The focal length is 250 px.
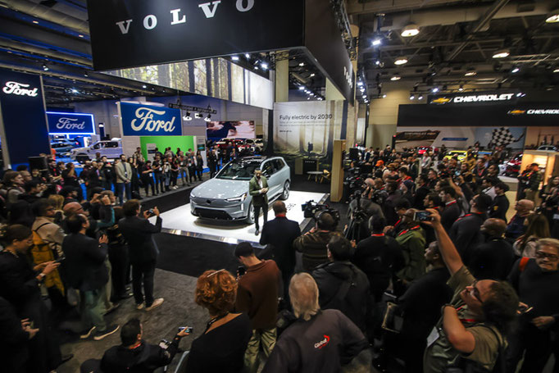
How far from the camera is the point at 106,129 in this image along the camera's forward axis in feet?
93.5

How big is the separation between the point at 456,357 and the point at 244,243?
1.58 m

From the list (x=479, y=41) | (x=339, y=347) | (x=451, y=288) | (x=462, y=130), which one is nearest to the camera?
(x=339, y=347)

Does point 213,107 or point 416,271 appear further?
point 213,107

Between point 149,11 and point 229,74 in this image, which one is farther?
point 229,74

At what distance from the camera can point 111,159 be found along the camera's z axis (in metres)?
16.6

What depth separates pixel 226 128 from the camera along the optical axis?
26031 mm

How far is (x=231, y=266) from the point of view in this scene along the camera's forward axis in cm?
446

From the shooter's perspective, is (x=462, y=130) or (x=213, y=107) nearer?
(x=462, y=130)

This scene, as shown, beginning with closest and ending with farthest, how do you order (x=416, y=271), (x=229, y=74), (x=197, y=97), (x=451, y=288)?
(x=451, y=288)
(x=416, y=271)
(x=229, y=74)
(x=197, y=97)

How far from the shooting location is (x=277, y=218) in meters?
3.11

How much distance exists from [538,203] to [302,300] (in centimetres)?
940

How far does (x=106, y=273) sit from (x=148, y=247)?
0.49 metres

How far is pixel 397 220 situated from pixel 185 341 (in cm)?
374

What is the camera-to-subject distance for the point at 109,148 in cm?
1800

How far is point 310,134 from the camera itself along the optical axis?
13281 millimetres

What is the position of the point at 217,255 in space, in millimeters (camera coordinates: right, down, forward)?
(-1187, 1321, 4867)

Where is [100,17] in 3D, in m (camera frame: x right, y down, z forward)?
(-1.75, -1.65, 2.48)

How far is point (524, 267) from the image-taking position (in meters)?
2.35

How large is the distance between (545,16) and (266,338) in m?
13.1

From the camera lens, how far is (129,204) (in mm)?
3037

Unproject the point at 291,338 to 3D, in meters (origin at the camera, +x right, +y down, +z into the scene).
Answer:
(0.06, 0.82, 1.36)

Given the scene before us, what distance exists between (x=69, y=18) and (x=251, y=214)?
7794 mm
